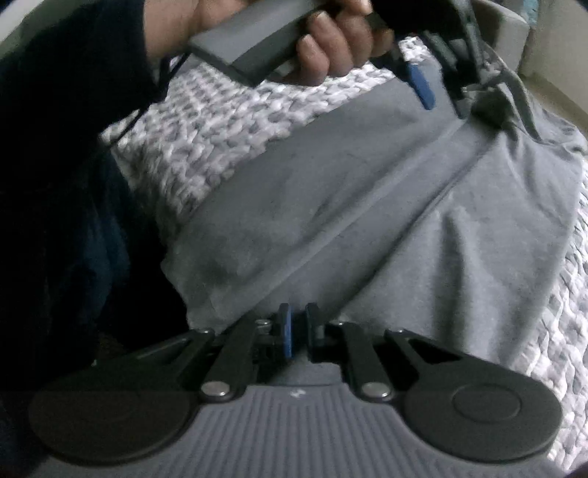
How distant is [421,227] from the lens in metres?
0.176

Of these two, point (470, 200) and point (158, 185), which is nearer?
point (470, 200)

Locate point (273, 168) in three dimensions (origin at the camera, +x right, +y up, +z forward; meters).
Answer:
(-0.018, 0.062, 0.222)

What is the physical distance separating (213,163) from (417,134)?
20.1cm

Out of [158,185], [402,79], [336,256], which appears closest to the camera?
[336,256]

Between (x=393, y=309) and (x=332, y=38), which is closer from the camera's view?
(x=332, y=38)

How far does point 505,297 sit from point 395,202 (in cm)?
11.0

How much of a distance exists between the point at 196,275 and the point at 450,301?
0.576 feet

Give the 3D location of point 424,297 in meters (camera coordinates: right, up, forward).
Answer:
(0.080, -0.033, 0.153)

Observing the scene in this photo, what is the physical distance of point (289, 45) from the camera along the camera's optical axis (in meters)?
0.118

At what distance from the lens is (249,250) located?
0.621ft

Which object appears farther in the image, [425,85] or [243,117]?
[243,117]

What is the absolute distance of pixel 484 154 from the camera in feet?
0.682

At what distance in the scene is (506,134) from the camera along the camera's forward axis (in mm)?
213

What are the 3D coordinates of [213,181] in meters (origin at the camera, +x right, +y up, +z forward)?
(-0.075, 0.057, 0.239)

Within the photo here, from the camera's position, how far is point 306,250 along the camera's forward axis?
182mm

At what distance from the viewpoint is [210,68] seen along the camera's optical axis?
1.381ft

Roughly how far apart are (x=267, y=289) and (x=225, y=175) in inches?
4.80

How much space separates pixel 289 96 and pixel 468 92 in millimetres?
229

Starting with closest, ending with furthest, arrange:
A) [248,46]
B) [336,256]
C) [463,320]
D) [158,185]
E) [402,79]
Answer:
[248,46] < [463,320] < [336,256] < [402,79] < [158,185]

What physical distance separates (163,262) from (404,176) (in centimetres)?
21.2

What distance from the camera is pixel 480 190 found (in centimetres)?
18.6

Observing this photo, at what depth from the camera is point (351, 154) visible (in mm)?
222
